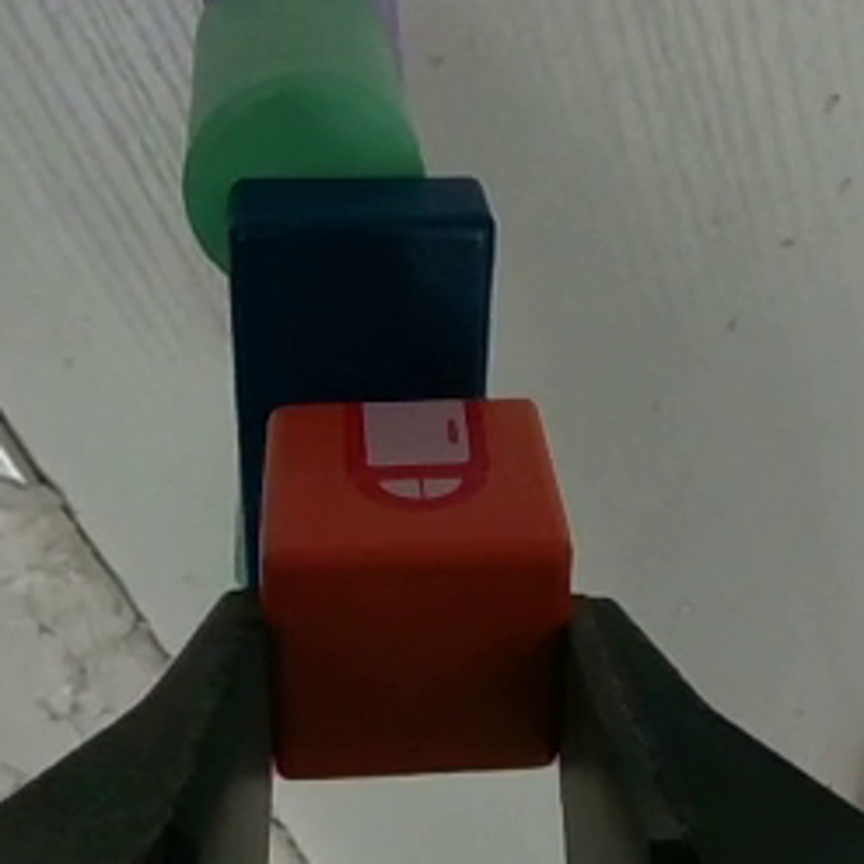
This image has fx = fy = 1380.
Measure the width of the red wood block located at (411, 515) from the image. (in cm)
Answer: 3.0 centimetres or so.
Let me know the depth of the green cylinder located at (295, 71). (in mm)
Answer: I'd say 161 millimetres.
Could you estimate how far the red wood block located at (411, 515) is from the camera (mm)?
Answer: 138 millimetres.
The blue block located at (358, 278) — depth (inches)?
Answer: Estimated at 6.1 inches.
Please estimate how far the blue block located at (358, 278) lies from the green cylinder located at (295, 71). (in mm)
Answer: Around 26 millimetres.
